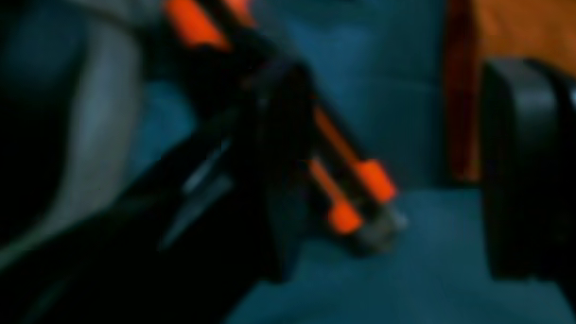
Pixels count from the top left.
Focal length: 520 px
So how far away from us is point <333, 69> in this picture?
238 millimetres
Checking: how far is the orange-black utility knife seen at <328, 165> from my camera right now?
222 millimetres
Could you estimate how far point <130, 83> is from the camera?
240 millimetres
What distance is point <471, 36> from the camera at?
235 millimetres
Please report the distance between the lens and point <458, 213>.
228 millimetres
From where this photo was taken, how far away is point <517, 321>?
220 millimetres
